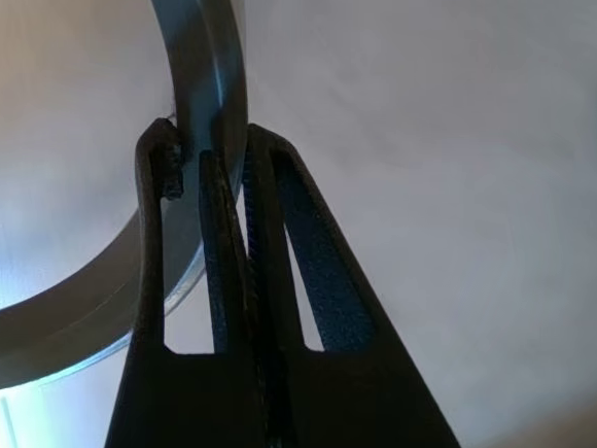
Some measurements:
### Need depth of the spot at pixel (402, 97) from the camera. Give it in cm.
20.8 cm.

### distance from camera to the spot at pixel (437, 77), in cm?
20.5 cm.

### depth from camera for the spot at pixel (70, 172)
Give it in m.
0.190 m.

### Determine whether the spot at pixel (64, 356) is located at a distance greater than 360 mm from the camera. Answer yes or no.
No.

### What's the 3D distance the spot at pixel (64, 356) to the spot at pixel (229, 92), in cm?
10.5 cm.

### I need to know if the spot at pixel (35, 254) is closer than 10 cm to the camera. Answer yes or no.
No.

